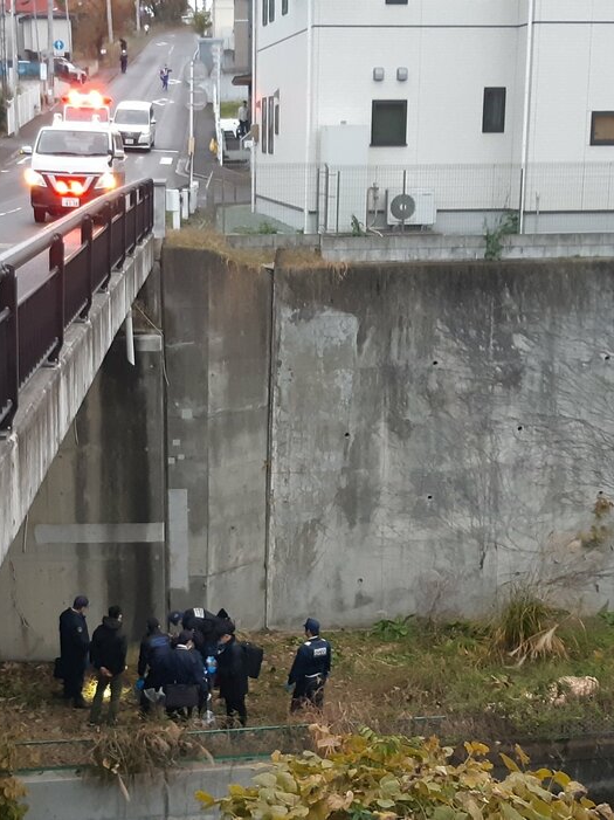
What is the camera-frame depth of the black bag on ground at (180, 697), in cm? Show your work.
Edge pixels: (164, 697), (200, 697)
Actual size across the view ≈ 38.1 cm
Apparent size = 200 - 164 = 36 px
Focal length ≈ 1130 px
Depth = focal length · actual size / apparent size = 1130 · 38.1 / 36 = 1195.9 cm
